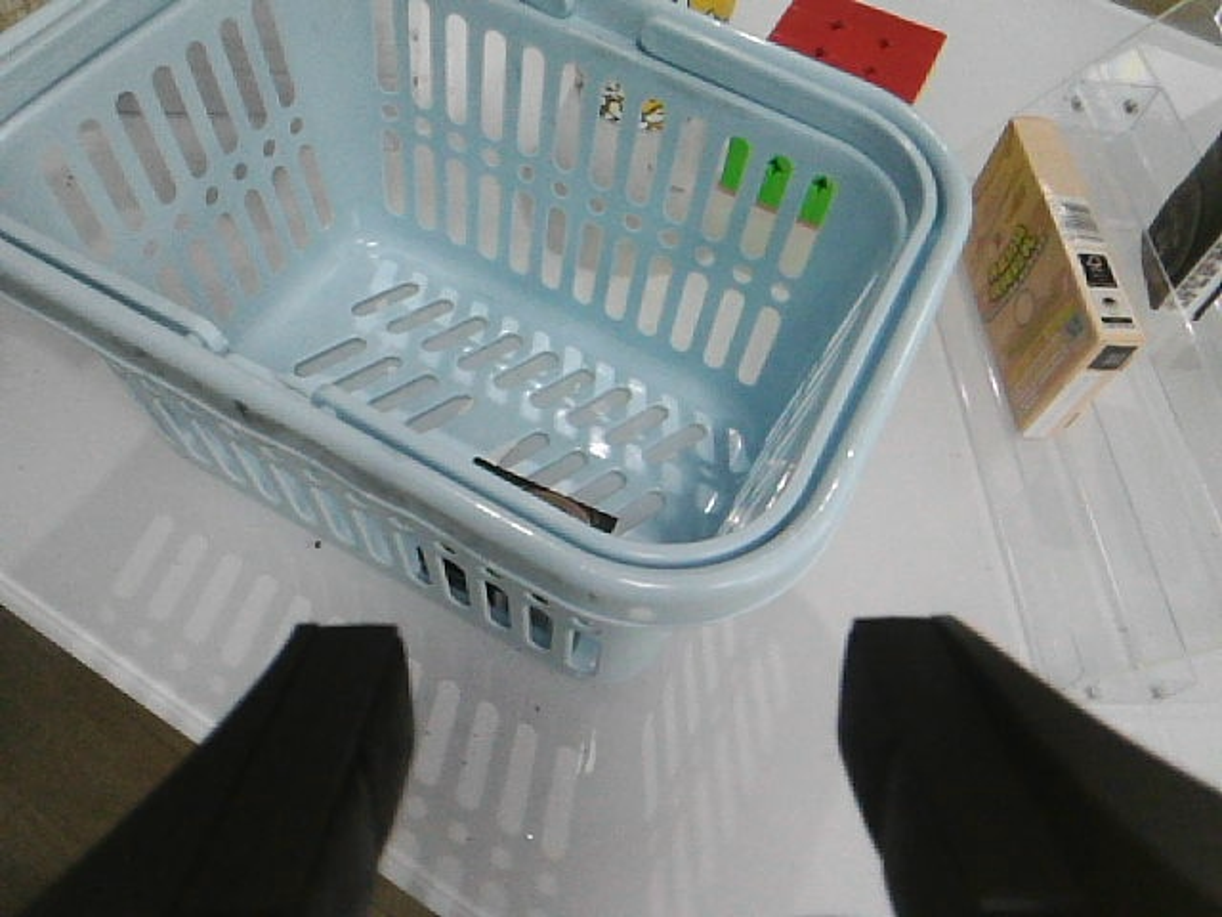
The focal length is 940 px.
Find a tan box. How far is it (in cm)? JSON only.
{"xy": [1058, 316], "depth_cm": 46.7}
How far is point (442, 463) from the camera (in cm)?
25.2
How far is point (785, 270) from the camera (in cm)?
40.9
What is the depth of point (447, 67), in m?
0.422
